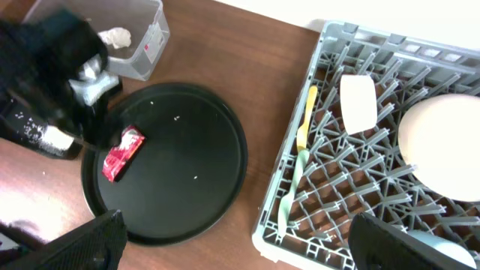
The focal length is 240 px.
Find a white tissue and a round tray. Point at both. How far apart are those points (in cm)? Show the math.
White tissue: pixel (115, 37), depth ≈ 62.6 cm
Round tray: pixel (175, 190), depth ≈ 51.7 cm
Difference in the image plane ≈ 41.4 cm
Depth difference = 62.6 - 51.7 = 10.9 cm
Straight-line distance = √(difference in the image plane² + depth difference²) = √(41.4² + 10.9²) = 42.8 cm
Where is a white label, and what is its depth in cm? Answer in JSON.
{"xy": [152, 46], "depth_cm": 58.1}
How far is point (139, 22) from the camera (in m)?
0.670
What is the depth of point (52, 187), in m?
0.537
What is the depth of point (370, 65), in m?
0.571
